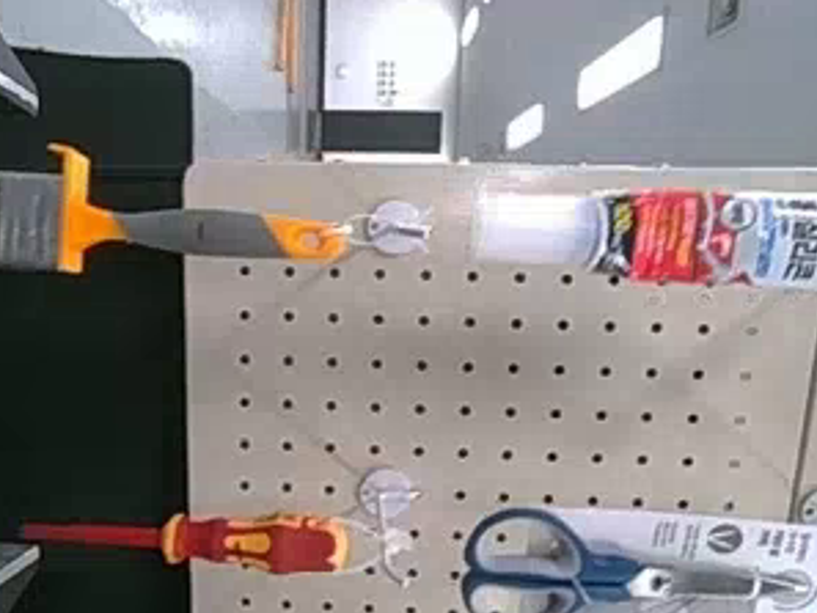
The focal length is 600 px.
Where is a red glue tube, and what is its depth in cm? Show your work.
Position in the image: (804, 240)
Edge pixels: (689, 192), (689, 283)
Span in pixels = 283 − 192 = 91 px
Real span ≈ 4.2 cm
Depth = focal length × real span ÷ span in pixels = 600 × 4.2 ÷ 91 = 27.7 cm
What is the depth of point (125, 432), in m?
0.424
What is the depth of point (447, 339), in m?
0.382
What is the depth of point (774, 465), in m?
0.380
